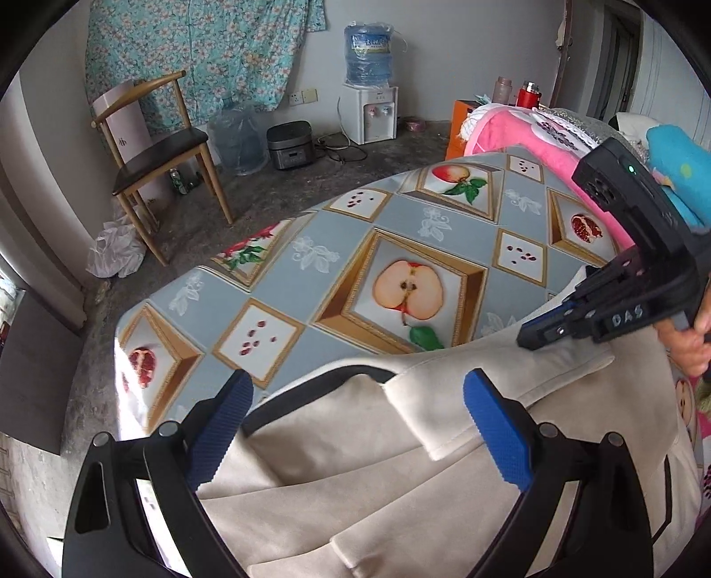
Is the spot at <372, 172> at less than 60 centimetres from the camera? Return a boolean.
False
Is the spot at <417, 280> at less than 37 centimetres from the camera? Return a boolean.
True
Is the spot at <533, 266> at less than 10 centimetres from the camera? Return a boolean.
False
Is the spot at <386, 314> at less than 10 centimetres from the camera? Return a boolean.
False
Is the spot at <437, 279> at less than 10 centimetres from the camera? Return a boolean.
False
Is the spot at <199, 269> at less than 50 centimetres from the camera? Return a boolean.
True
